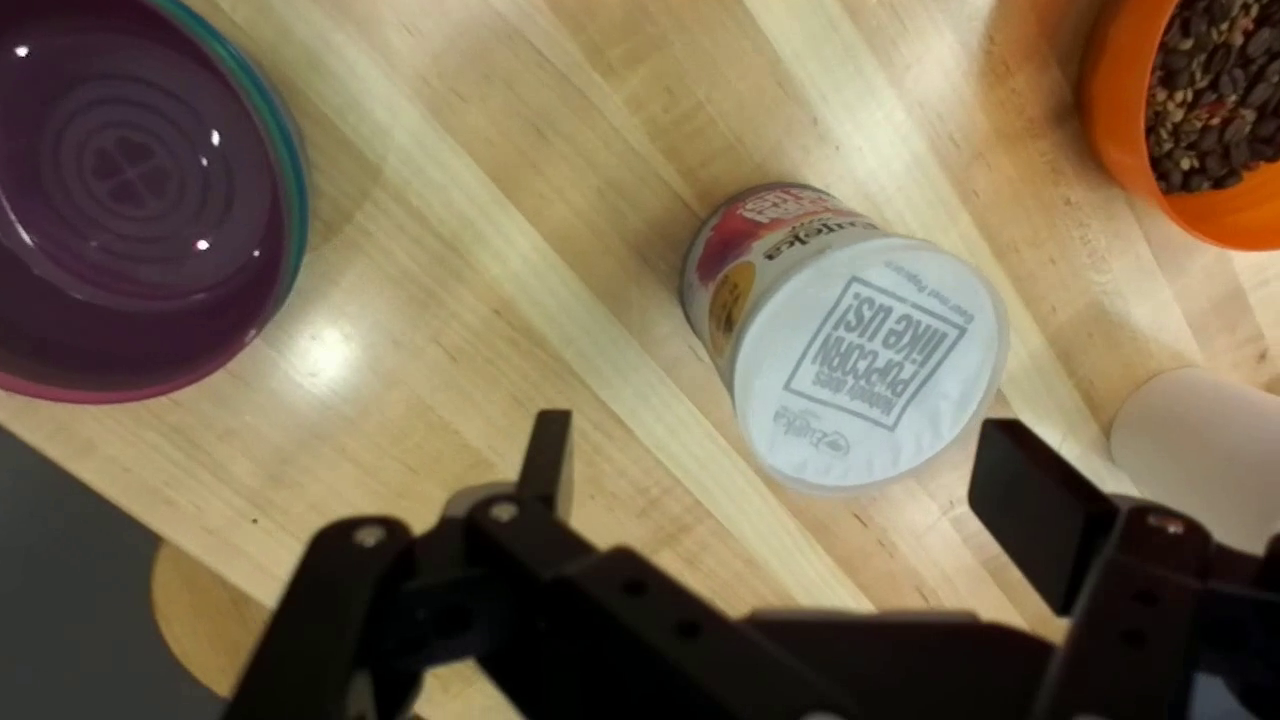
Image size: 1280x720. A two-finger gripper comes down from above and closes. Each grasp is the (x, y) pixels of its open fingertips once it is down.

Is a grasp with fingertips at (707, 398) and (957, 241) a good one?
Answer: Yes

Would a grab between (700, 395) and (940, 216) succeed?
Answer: Yes

